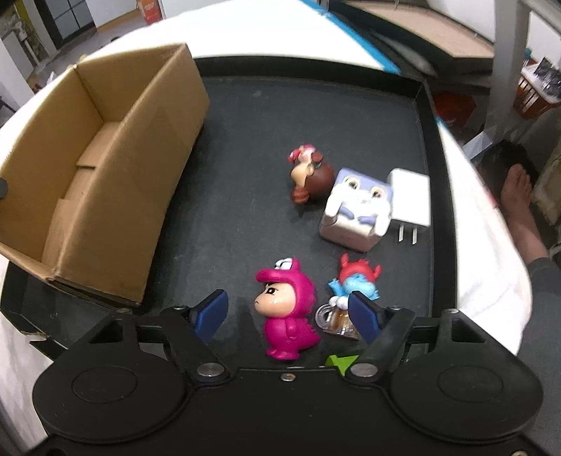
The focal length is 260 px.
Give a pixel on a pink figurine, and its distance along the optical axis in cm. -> column 286, row 309, 15.4 cm
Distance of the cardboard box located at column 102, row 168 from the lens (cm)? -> 11.2 cm.
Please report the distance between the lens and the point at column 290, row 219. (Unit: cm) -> 20.7 cm.
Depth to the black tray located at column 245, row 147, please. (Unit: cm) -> 23.3 cm.
